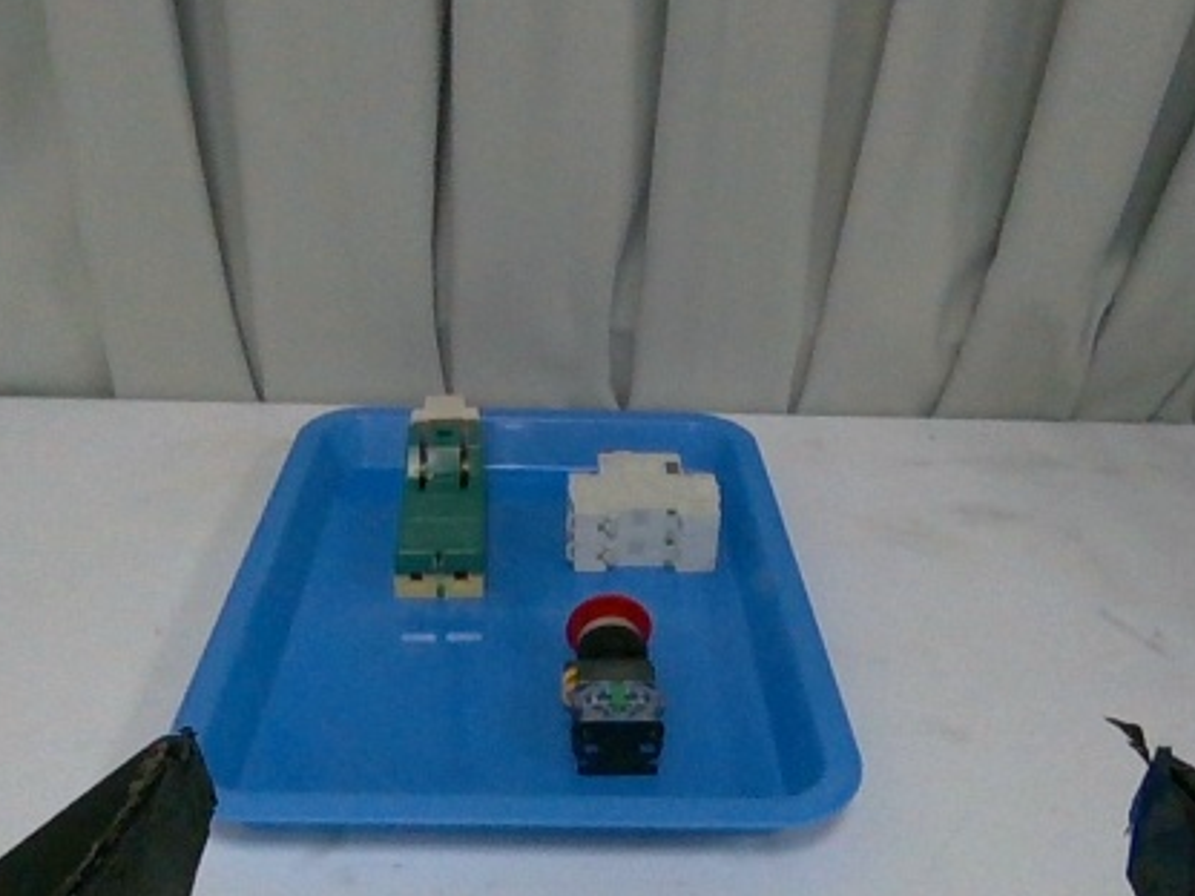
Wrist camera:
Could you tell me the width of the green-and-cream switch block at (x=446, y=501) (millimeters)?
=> ~43 millimeters
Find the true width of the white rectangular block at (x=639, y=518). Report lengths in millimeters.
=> ~75 millimeters
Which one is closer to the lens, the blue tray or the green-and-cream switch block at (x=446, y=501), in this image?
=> The blue tray
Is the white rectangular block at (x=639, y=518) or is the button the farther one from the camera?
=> The white rectangular block
